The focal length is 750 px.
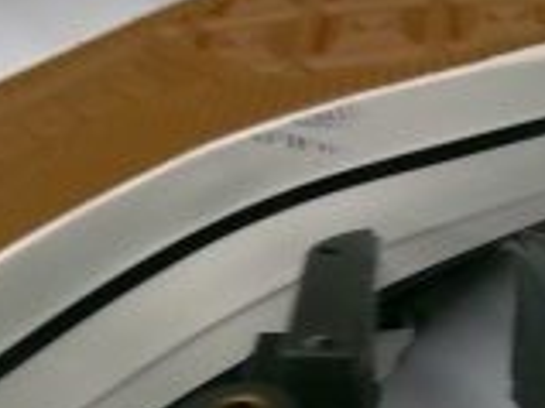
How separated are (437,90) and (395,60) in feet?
0.038

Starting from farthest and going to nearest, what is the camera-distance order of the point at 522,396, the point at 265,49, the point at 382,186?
the point at 265,49 > the point at 382,186 > the point at 522,396

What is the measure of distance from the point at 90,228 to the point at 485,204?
6.3cm

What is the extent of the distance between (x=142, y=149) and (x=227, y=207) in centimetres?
1.6

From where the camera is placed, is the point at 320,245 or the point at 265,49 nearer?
the point at 320,245

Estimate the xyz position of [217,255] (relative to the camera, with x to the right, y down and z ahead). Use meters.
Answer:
(-0.008, 0.008, 0.111)

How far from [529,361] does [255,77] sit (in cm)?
6.6

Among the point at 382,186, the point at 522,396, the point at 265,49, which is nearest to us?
the point at 522,396

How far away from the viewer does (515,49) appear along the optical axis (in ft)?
0.394

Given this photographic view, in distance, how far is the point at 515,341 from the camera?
0.338 ft

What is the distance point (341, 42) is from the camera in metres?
0.135

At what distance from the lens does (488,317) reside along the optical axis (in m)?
0.157

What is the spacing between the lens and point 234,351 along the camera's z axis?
109 millimetres

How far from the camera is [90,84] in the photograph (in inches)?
5.48

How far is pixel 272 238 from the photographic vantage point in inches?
4.48

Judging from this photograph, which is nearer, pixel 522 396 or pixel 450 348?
pixel 522 396

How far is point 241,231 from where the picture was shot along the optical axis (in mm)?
112

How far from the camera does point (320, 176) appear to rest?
0.115m

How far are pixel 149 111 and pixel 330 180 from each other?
0.107ft

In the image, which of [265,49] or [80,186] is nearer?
[80,186]

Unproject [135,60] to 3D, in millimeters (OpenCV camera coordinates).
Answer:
(-25, -27, 144)

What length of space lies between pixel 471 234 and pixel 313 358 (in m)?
0.062

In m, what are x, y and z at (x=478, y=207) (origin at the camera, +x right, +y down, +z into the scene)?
(0.035, 0.001, 0.123)
